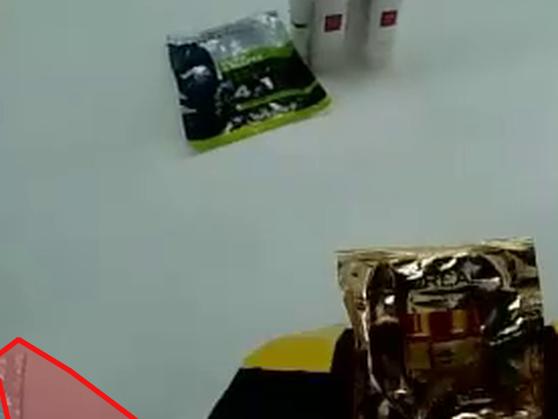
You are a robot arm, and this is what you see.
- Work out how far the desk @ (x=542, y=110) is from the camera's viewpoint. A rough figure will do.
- 303 millimeters
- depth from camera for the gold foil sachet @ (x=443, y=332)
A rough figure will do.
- 108 millimeters
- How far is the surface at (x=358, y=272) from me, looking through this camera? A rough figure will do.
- 121 millimeters
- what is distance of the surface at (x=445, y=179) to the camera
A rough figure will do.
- 271 millimeters
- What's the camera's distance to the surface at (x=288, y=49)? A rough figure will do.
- 358 millimeters
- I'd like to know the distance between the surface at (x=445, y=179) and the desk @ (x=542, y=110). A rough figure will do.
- 128 millimeters
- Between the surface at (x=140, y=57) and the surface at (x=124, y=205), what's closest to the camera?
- The surface at (x=124, y=205)
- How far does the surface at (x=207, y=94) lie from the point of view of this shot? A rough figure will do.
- 333 millimeters
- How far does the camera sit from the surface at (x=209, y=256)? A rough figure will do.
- 256 millimeters
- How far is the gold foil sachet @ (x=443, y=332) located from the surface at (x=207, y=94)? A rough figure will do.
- 276 millimeters
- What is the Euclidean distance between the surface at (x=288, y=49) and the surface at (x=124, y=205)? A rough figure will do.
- 193 millimeters
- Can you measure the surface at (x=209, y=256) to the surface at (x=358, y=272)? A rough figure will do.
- 150 millimeters
